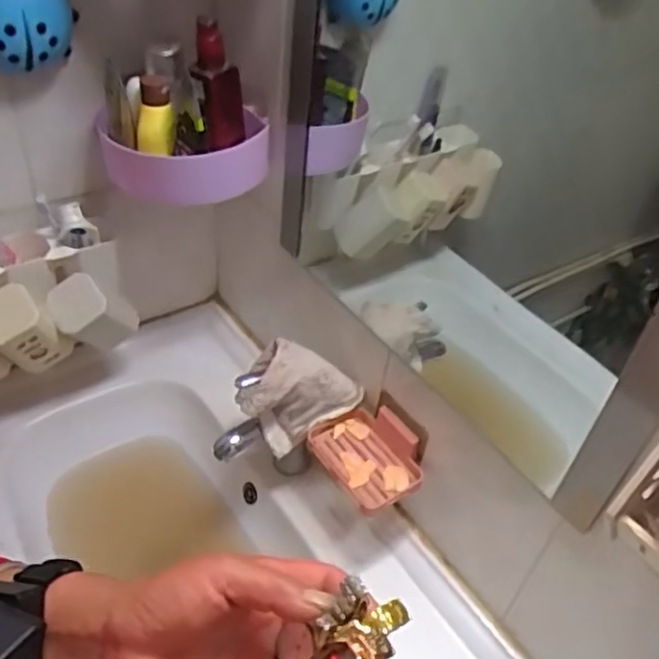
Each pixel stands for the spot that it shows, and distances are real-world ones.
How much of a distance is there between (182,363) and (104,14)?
1.552 ft

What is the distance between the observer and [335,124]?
2.580 ft

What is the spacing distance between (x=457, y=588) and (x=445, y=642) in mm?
59

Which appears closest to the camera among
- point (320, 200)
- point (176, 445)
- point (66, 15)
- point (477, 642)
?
point (66, 15)

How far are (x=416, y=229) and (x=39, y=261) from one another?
59.1 centimetres

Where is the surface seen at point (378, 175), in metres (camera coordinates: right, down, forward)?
(0.075, -0.238, 1.016)

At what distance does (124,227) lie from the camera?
831 millimetres

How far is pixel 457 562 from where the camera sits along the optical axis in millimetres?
793

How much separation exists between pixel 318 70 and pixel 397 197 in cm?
31.1

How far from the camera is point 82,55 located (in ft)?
2.275

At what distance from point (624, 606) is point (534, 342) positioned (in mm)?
524

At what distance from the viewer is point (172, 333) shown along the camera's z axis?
1.013m

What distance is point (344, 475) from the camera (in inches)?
29.38

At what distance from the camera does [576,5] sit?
115.6 cm

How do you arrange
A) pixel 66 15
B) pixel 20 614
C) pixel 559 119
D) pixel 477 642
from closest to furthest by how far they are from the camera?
pixel 20 614 → pixel 66 15 → pixel 477 642 → pixel 559 119

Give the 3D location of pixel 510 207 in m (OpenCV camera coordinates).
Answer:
(0.323, -0.217, 1.171)

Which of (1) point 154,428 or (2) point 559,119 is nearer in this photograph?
(1) point 154,428

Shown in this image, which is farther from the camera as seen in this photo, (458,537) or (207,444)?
(207,444)

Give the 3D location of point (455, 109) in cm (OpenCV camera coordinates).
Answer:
(23.7, -41.2, 123.5)

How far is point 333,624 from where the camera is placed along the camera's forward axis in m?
0.343

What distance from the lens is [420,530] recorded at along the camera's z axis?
805mm

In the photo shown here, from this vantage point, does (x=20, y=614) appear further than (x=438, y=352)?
No

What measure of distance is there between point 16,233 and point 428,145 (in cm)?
64.5
